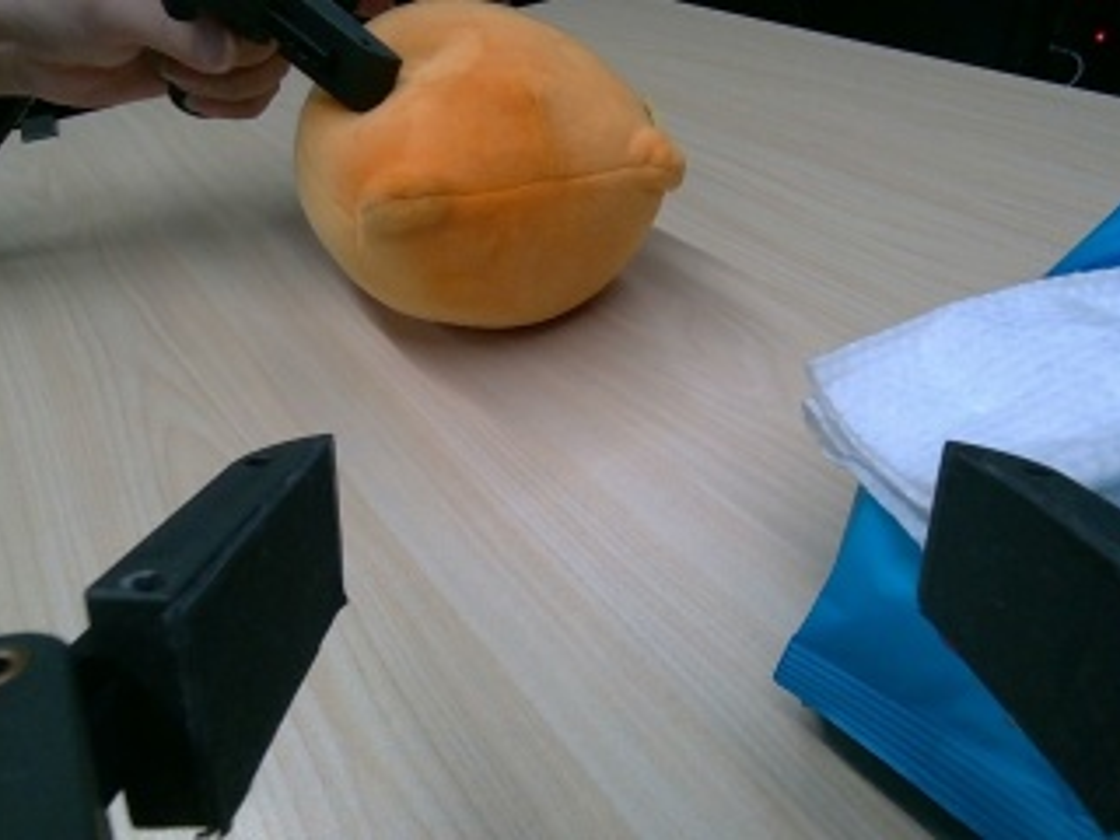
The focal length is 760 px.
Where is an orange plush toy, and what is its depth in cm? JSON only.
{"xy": [491, 180], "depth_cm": 23.7}
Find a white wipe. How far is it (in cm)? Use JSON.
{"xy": [1079, 400], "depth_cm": 12.7}
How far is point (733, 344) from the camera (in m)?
0.280
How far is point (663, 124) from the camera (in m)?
0.457
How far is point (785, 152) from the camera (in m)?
0.413
